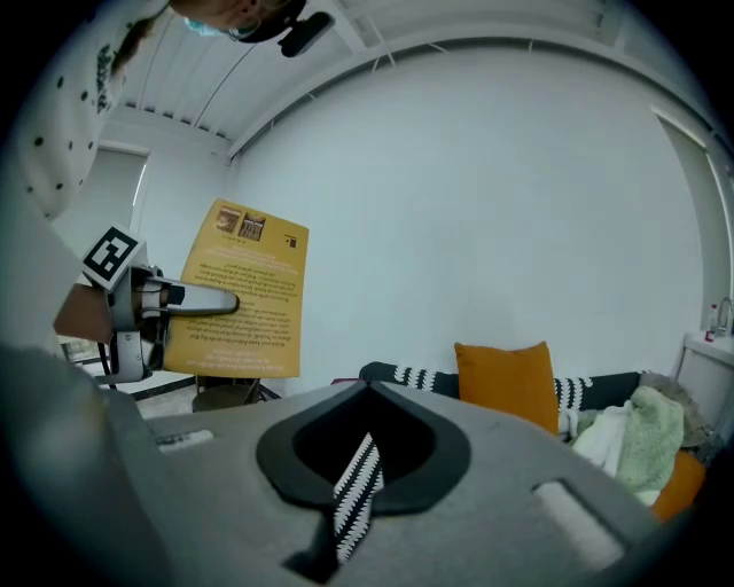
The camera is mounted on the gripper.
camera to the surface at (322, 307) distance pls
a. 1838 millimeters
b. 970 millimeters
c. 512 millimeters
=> b. 970 millimeters
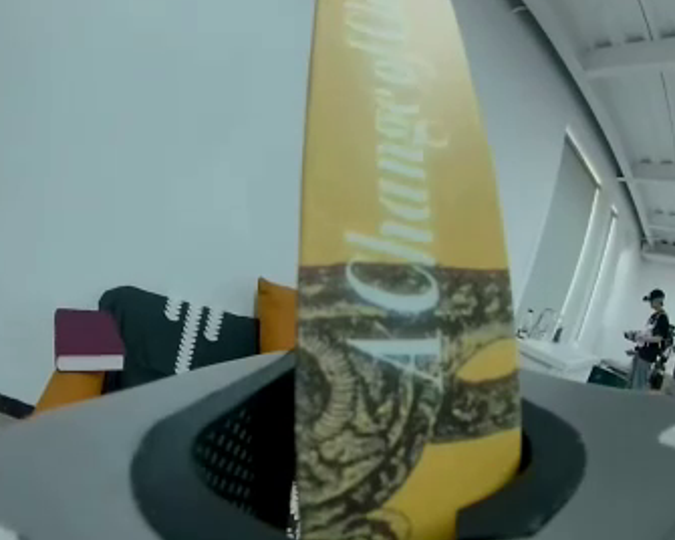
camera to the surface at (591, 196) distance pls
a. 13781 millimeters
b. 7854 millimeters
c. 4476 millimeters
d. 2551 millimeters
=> d. 2551 millimeters
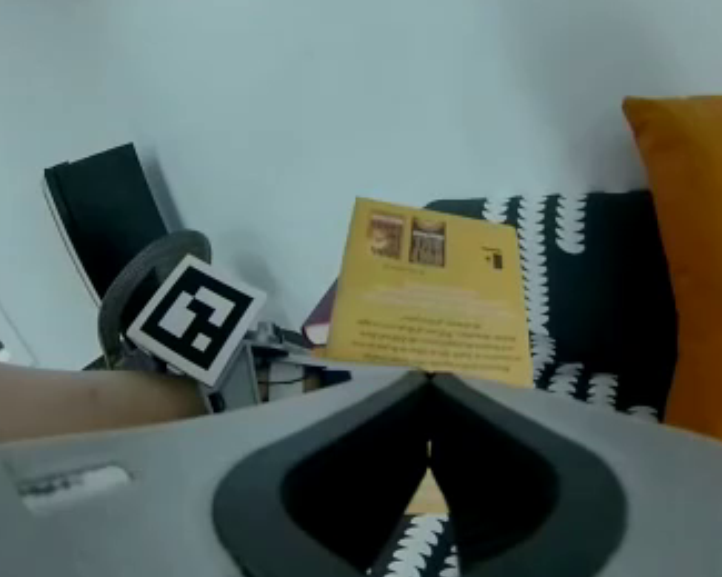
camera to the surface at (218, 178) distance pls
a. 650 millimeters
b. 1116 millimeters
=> b. 1116 millimeters
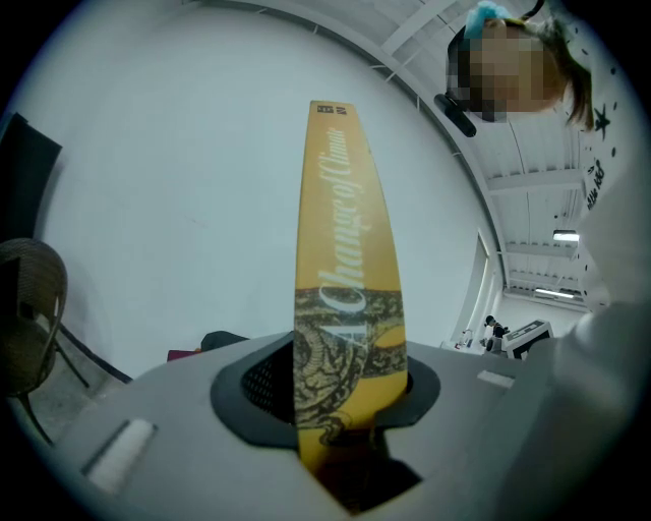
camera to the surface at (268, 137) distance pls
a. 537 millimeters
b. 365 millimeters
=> a. 537 millimeters
